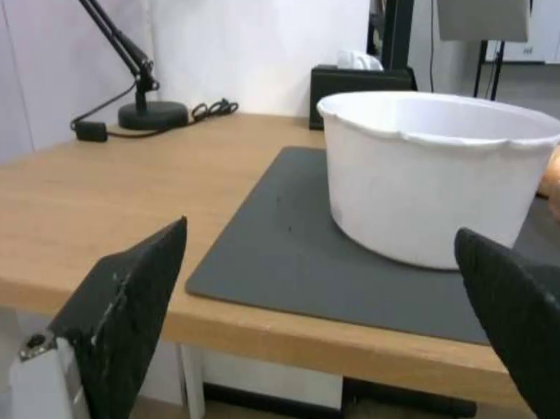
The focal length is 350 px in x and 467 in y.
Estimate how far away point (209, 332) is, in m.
0.285
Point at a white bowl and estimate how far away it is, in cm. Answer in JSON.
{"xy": [425, 166], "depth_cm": 27.2}
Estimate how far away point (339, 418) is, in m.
1.164
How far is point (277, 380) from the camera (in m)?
1.177
